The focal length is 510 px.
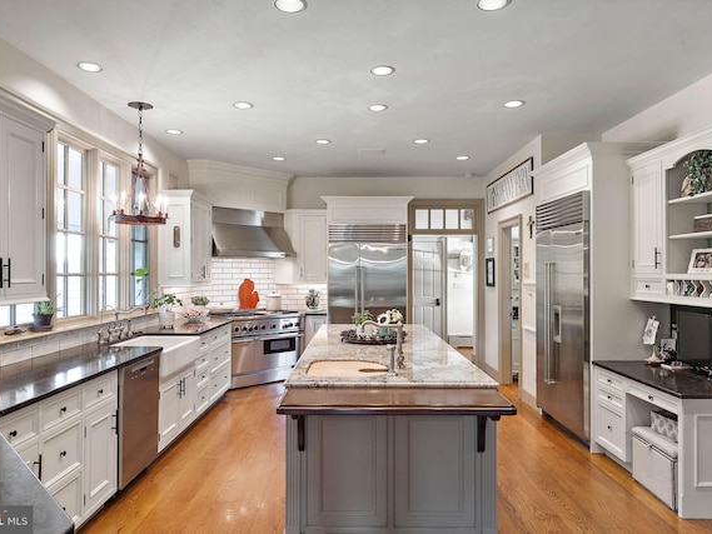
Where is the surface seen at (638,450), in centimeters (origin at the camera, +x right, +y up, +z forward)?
(194, -127, 355)

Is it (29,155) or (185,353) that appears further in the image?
(185,353)

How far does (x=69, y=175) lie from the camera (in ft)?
13.0

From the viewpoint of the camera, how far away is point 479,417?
8.50 ft

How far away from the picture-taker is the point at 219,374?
559 cm

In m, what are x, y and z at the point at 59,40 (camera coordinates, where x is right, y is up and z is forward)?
(-1.80, 1.38, 3.07)

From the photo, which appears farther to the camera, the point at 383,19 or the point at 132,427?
the point at 132,427

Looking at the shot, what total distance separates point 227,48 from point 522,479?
3.56 m

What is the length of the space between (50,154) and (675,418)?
462 cm

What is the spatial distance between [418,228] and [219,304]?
307cm

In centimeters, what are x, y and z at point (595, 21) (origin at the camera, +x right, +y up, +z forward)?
(133, 137, 288)

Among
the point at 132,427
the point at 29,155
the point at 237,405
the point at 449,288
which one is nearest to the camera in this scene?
the point at 29,155

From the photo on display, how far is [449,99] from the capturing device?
4.21 metres

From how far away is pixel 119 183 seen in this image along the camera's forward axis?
15.4 feet

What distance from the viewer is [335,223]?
7.07m

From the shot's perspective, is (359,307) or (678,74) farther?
(359,307)

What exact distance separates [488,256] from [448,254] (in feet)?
6.13

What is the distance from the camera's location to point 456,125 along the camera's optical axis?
499cm

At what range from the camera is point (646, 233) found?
156 inches

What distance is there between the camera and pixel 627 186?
13.7ft

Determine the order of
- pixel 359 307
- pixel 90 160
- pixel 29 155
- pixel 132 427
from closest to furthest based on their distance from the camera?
pixel 29 155 → pixel 132 427 → pixel 90 160 → pixel 359 307

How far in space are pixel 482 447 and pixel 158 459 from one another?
264 centimetres

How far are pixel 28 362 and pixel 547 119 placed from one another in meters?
4.59
